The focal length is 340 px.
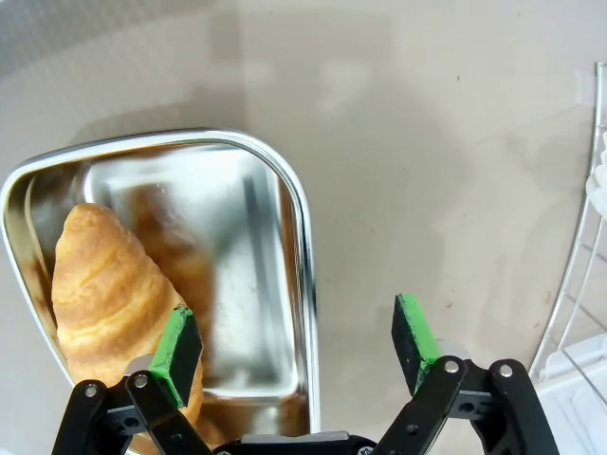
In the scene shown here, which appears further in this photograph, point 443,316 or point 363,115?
point 443,316

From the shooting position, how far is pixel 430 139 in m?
0.150

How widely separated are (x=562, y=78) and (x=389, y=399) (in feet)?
0.764

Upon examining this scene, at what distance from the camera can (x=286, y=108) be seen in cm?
14.5

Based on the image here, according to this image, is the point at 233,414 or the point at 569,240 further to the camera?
the point at 233,414

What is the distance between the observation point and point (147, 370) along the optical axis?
9.4 centimetres

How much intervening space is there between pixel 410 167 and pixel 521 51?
0.283 feet

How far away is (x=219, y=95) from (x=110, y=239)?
79 millimetres

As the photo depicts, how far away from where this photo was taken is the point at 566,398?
241 millimetres

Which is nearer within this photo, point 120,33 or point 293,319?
point 120,33

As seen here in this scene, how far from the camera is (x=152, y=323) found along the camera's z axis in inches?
5.53

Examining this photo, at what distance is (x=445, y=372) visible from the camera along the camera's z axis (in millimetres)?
89

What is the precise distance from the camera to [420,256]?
0.175 meters

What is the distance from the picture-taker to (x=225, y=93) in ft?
0.465

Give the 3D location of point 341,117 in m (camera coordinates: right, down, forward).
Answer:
(0.017, -0.052, 0.147)

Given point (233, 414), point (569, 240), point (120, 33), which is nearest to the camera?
point (120, 33)

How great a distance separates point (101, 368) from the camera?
12.8 centimetres

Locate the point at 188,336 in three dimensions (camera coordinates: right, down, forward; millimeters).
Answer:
(-44, 38, 121)

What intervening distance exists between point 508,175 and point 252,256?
0.140 meters

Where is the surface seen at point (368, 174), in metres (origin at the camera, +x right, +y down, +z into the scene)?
(0.030, -0.028, 0.158)

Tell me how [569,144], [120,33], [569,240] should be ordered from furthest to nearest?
[569,240] > [569,144] > [120,33]

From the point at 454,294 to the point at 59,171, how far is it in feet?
0.749

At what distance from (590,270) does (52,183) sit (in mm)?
336
